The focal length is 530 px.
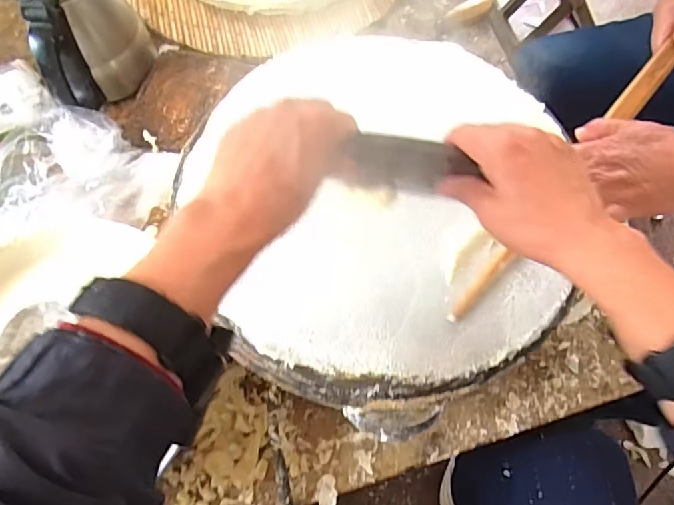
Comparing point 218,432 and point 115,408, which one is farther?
point 218,432

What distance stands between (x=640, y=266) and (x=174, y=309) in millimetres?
243

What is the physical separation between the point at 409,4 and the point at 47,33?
1.550 feet

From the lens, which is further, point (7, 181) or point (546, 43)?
point (546, 43)

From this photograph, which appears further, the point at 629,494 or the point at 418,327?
the point at 629,494

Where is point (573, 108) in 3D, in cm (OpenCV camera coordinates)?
(34.0, -20.7, 73.4)

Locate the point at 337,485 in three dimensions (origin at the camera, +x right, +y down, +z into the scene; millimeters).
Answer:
(1, 226, 514)

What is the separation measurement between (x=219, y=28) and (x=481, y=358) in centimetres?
59.3

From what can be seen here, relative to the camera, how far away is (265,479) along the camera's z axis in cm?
52.0

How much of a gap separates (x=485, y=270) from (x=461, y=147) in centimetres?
13.6

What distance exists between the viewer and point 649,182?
41.2cm

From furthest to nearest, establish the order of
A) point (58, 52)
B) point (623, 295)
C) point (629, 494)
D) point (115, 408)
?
point (58, 52)
point (629, 494)
point (623, 295)
point (115, 408)

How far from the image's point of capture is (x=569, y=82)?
722 mm

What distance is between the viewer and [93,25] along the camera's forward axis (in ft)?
2.161

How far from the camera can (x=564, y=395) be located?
0.535 meters

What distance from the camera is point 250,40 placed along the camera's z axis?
2.441ft

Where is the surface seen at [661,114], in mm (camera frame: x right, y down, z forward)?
(419, -178, 652)

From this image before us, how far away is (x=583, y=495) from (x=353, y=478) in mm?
213

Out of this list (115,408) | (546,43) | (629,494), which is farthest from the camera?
(546,43)

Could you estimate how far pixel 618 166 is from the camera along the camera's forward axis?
425 millimetres

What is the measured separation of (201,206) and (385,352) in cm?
20.2

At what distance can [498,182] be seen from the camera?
31.1 cm

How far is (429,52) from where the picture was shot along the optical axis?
21.09 inches
